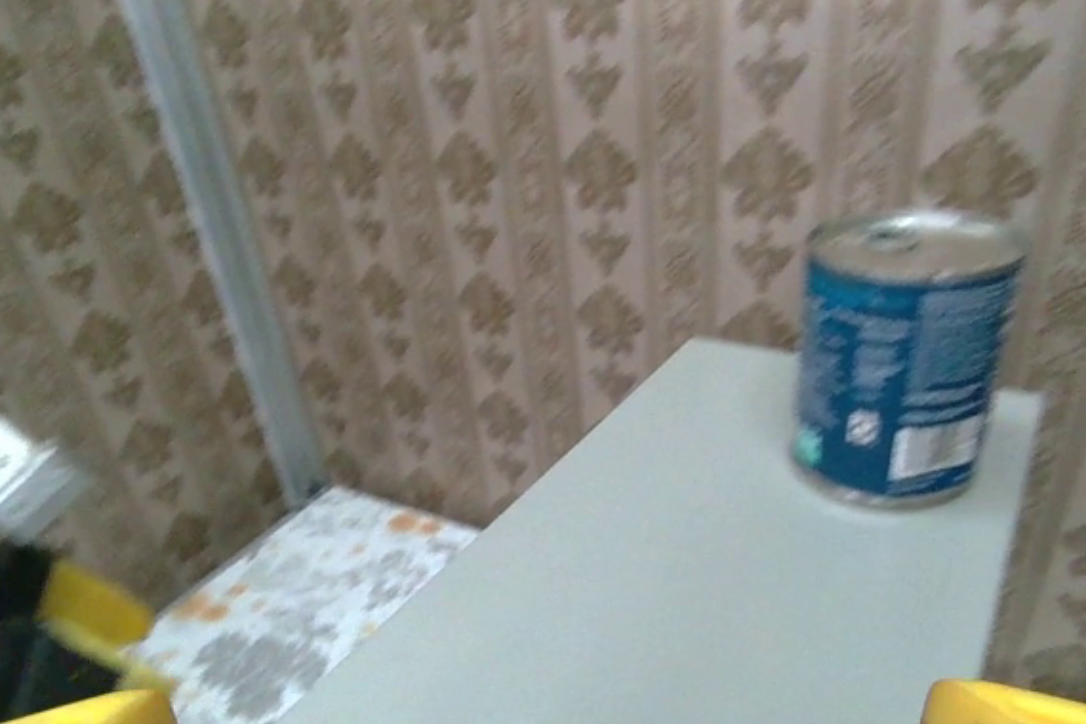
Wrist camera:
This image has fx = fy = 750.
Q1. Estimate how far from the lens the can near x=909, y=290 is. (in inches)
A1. 11.1 inches.

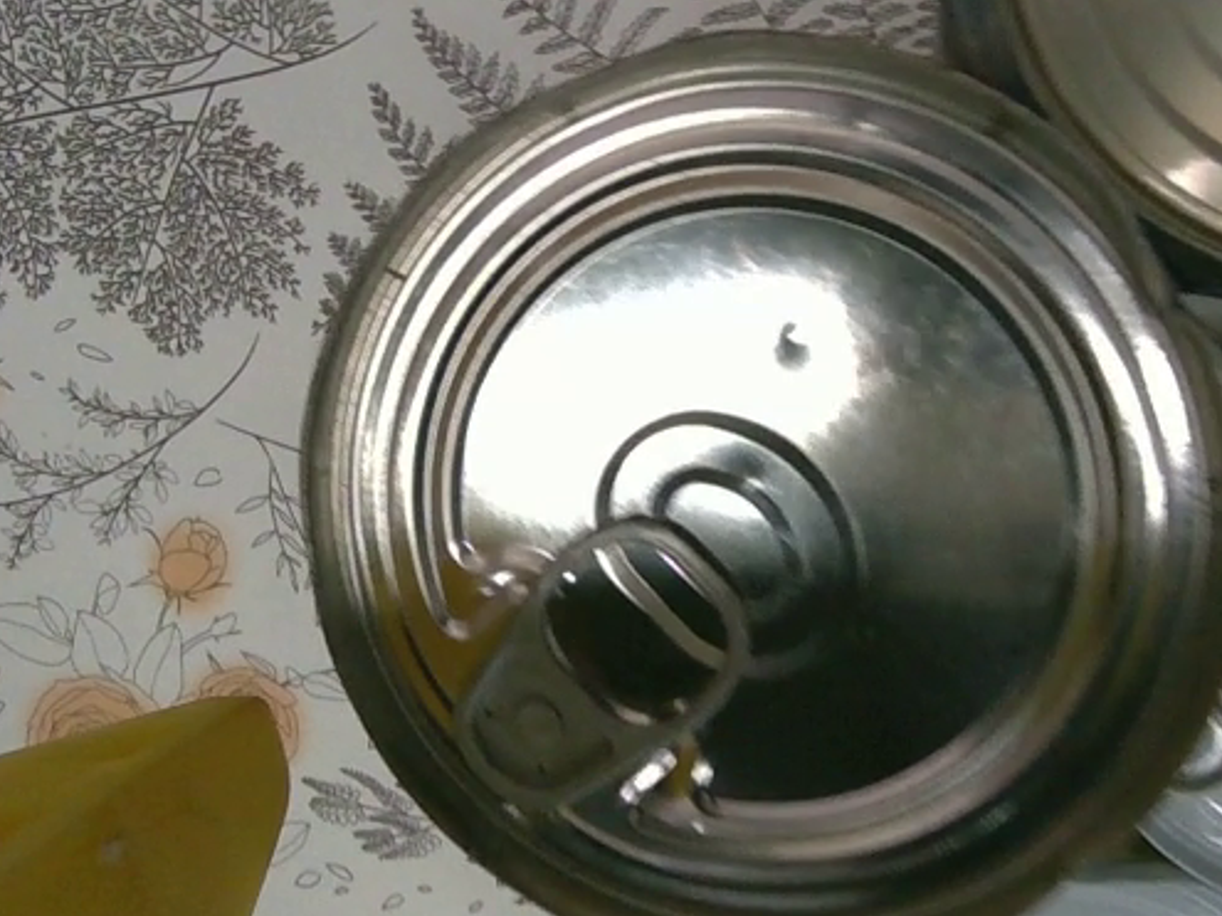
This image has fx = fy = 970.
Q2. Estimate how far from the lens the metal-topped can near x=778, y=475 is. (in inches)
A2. 3.4 inches.

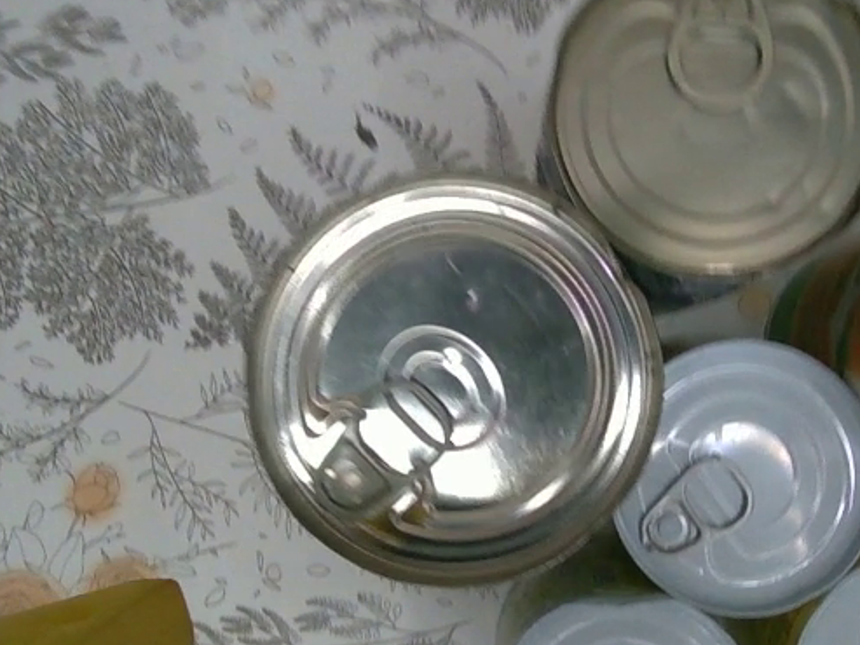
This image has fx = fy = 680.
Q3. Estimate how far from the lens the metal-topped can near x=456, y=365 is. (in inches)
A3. 5.5 inches.

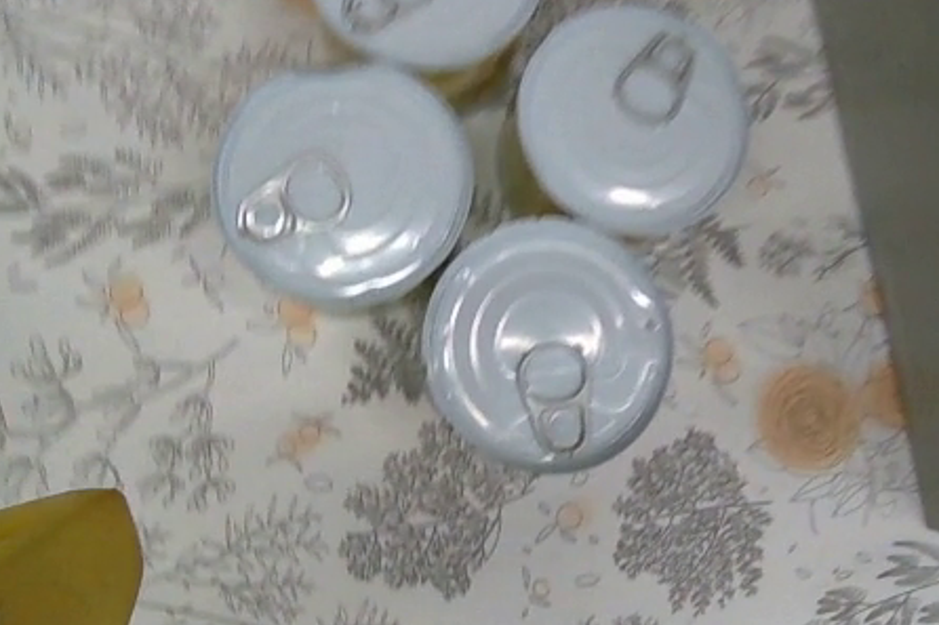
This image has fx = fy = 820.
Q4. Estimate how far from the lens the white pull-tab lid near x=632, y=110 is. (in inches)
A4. 10.0 inches.

